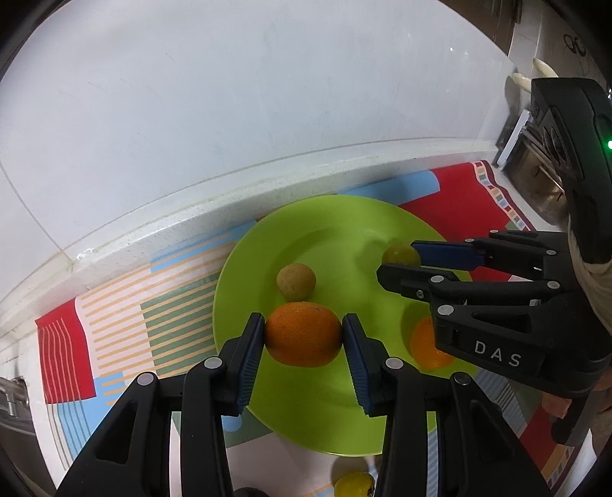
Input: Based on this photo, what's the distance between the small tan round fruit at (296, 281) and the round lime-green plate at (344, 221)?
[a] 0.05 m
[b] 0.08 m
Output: b
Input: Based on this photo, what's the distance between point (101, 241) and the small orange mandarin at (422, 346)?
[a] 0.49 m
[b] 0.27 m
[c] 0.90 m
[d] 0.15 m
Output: b
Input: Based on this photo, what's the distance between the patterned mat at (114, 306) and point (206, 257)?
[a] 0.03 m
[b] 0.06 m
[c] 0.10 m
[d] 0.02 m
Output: c
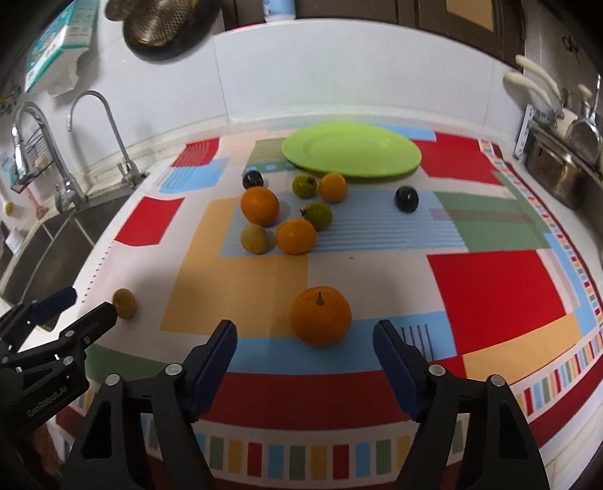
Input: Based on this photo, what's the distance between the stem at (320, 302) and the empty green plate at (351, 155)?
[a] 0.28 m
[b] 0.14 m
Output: a
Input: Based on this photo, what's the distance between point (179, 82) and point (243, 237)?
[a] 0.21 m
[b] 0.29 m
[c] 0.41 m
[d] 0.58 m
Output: c
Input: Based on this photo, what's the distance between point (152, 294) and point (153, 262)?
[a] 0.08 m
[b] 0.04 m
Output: b
